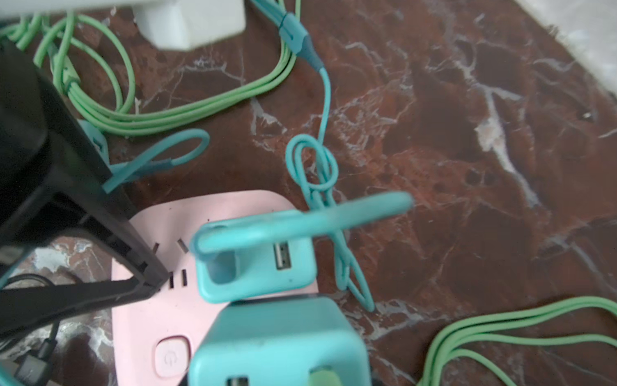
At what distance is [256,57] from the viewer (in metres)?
0.194

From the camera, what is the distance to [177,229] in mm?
131

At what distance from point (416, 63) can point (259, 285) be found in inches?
7.75

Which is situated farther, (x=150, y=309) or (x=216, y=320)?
(x=150, y=309)

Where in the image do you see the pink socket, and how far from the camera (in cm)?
(149, 335), 11.9 cm

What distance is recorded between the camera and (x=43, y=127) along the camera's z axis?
65 mm

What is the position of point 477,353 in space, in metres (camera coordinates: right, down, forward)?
(0.099, 0.090, 0.176)

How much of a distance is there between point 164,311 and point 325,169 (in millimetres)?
108

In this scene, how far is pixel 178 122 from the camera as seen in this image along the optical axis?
168 millimetres

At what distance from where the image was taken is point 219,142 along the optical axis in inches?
6.92

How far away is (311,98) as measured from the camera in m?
0.195

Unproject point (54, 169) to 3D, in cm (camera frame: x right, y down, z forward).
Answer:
(-6.1, -0.5, 6.0)

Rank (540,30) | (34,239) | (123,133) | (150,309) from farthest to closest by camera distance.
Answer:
(540,30), (123,133), (150,309), (34,239)

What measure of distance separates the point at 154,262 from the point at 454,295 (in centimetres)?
17.4

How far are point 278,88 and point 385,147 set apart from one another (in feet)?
0.270

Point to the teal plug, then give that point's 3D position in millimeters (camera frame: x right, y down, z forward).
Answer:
(277, 361), at (-7, 34, 59)

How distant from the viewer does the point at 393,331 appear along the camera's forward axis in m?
0.171

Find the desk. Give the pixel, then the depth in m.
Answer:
(448,165), 0.202 m

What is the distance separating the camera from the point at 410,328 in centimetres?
17.4

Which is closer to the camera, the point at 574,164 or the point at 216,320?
the point at 216,320
